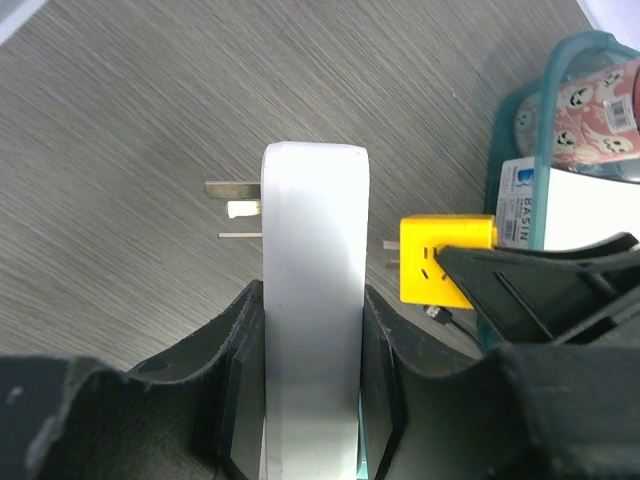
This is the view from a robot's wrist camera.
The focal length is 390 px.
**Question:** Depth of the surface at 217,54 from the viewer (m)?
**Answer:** around 0.293 m

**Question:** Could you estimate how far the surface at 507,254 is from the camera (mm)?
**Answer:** around 234 mm

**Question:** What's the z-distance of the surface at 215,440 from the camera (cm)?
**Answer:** around 6.7 cm

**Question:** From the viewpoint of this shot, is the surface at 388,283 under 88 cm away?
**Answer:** yep

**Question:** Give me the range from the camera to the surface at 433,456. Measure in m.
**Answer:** around 0.058 m

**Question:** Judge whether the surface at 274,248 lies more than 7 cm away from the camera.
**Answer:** yep

